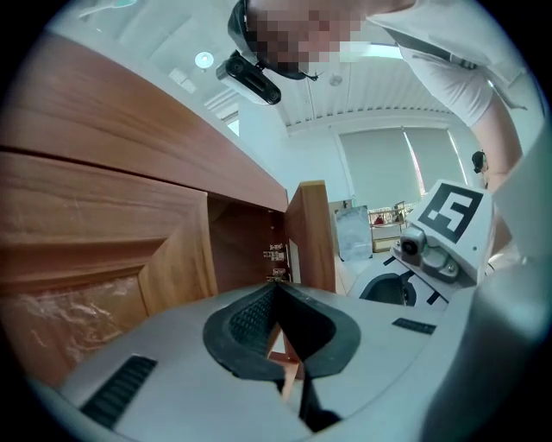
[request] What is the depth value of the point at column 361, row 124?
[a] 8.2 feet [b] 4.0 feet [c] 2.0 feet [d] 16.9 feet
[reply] [a]
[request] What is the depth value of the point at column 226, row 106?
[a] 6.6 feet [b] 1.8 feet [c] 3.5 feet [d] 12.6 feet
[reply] [d]
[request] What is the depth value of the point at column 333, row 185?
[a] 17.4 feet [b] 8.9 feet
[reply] [b]
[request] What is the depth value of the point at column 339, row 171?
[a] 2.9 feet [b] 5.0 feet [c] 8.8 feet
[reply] [c]
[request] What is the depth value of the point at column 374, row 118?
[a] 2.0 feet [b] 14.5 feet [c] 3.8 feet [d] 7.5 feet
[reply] [d]
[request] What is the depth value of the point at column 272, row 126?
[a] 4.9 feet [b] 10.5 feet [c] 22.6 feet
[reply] [b]
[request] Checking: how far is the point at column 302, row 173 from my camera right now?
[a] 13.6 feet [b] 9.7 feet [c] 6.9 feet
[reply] [b]
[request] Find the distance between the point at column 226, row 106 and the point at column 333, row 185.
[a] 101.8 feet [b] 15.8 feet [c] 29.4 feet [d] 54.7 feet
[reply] [b]
